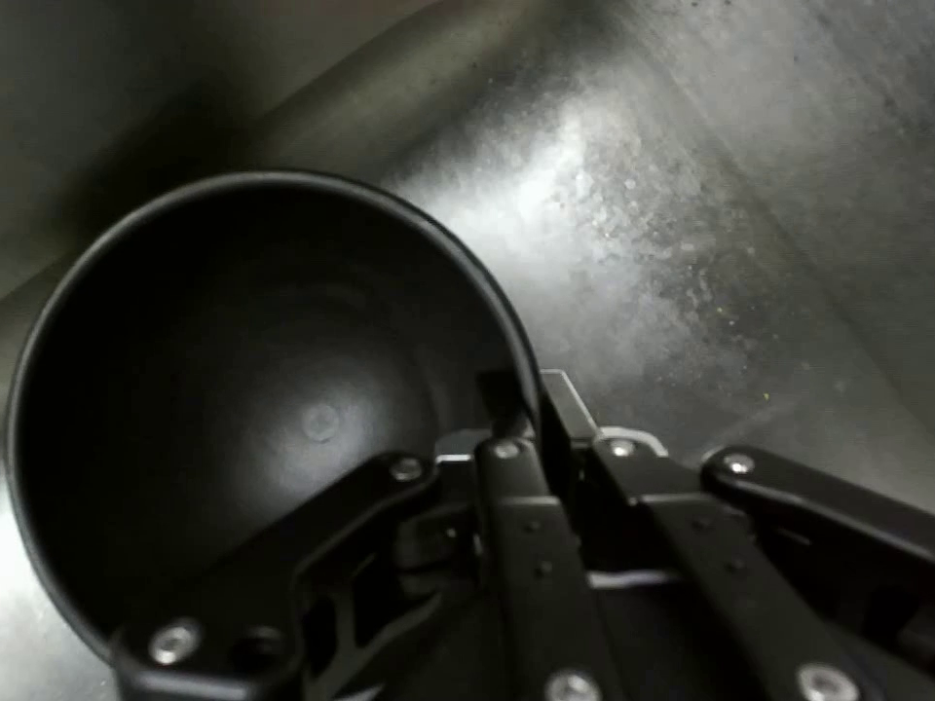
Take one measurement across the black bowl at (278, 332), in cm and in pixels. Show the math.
Real size ≈ 11.3 cm
Edge pixels: (13, 494), (463, 246)
Size in pixels = √((463 − 13)² + (494 − 246)²) = 514 px
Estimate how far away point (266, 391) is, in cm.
20.6
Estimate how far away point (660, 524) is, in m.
0.10
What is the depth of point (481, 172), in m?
0.22
